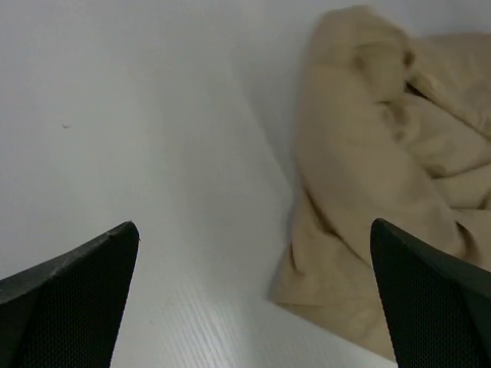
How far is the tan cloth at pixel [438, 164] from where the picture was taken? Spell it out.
Thirty-seven centimetres

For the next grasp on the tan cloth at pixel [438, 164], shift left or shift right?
Right

